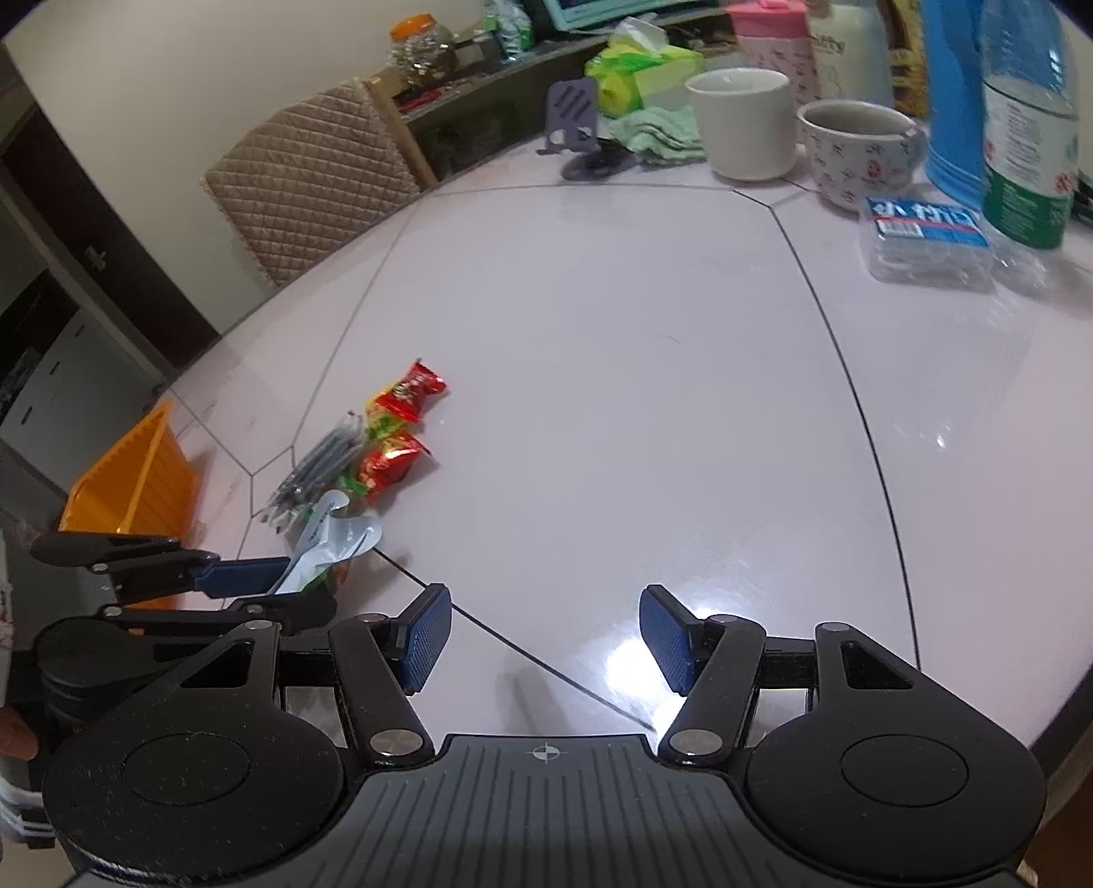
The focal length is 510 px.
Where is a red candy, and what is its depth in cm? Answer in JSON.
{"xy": [404, 399], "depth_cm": 30.0}
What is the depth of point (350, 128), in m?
0.882
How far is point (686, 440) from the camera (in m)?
0.236
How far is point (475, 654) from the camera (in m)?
0.213
